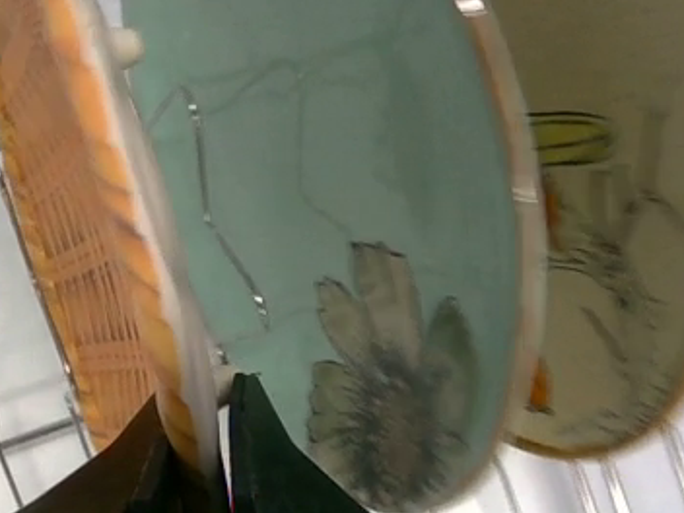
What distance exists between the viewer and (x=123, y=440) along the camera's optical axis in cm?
10.4

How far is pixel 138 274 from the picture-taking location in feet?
0.34

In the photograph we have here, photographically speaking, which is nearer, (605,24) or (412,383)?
(605,24)

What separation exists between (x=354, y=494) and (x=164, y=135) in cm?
13.1

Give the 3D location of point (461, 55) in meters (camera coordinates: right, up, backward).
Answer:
(0.019, 0.032, -0.130)

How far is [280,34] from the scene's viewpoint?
0.18 metres

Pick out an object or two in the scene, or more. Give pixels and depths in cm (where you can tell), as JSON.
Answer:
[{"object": "pale green plate", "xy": [333, 152], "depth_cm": 18.6}, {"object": "beige floral plate", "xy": [605, 152], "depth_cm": 17.3}, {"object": "orange ribbed plate", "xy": [51, 152]}]

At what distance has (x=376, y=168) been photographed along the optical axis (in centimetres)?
17.4

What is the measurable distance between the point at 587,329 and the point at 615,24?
0.231ft

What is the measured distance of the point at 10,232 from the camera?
1.001ft

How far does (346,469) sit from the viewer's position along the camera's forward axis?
22.9cm

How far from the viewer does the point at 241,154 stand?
222 mm

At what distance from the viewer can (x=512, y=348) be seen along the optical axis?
0.14 m

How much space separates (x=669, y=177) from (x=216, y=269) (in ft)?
0.49

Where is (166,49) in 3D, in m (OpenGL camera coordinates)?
(-0.054, 0.063, -0.233)

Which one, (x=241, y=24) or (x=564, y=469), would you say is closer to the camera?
(x=241, y=24)

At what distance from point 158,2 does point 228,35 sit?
0.133 ft

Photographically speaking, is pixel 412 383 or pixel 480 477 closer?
pixel 480 477
